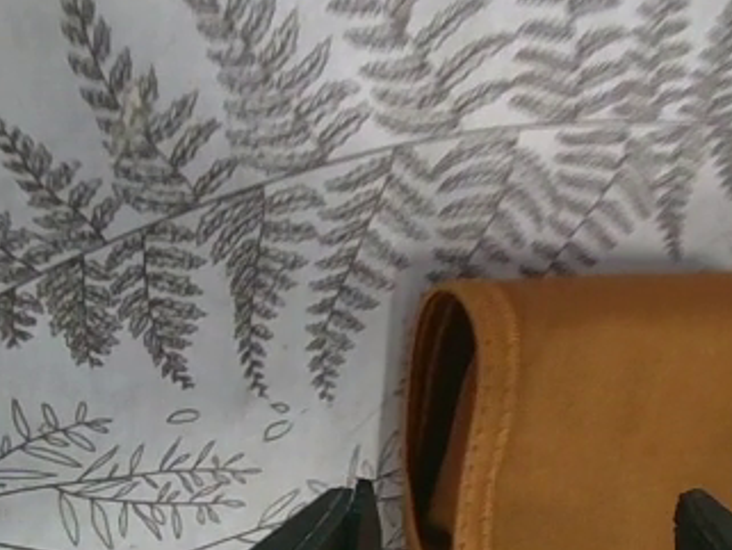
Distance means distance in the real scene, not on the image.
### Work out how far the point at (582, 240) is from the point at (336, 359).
about 54 mm

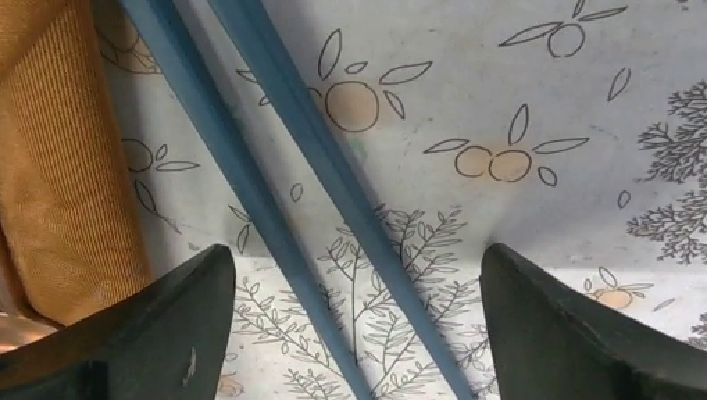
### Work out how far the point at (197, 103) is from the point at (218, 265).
about 38 mm

